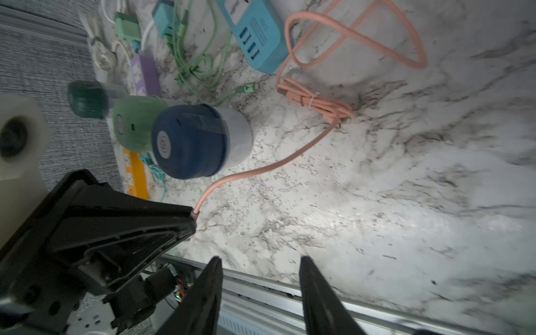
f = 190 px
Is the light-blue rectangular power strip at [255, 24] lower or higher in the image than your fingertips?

Higher.

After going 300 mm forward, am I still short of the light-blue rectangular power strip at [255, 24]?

No.

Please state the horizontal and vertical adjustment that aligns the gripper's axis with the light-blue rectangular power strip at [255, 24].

Left: 8 mm, up: 124 mm.

